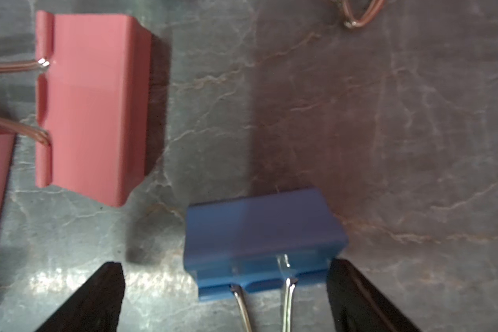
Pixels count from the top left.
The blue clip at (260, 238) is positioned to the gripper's right.
